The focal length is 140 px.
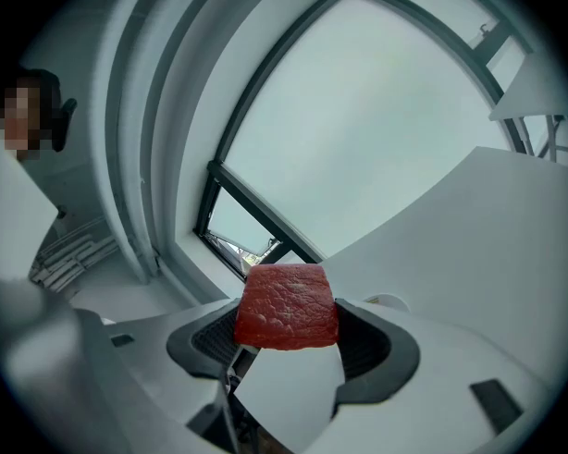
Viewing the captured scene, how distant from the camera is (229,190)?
1.016m

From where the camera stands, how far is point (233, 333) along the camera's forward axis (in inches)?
3.40

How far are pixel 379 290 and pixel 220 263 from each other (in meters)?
1.548

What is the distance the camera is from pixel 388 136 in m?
0.540

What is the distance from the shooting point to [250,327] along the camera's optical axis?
0.086 m

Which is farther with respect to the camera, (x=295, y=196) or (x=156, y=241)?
(x=156, y=241)

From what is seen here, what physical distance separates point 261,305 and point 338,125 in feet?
2.807

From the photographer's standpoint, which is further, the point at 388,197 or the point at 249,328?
the point at 388,197

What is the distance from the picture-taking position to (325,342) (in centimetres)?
7.7

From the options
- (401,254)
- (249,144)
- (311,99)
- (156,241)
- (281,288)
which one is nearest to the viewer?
(281,288)

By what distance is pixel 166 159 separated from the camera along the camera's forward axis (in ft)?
2.587

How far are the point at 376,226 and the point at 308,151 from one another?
611 millimetres

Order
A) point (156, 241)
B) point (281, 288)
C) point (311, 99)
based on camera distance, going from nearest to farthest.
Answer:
1. point (281, 288)
2. point (311, 99)
3. point (156, 241)

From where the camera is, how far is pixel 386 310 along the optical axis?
6.9 centimetres

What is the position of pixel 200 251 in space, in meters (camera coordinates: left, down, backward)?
(0.932, 0.277, -1.411)

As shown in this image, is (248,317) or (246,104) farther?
(246,104)

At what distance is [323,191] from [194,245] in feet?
4.713

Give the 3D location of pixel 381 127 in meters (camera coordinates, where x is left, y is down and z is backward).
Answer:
(-0.494, -0.510, -0.534)

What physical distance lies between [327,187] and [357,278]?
1.975 feet

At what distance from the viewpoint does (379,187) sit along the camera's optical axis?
0.674 meters

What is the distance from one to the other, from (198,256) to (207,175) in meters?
0.870

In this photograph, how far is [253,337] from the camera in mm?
81

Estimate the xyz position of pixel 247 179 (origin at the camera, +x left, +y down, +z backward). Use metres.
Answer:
(0.280, -0.361, -1.021)
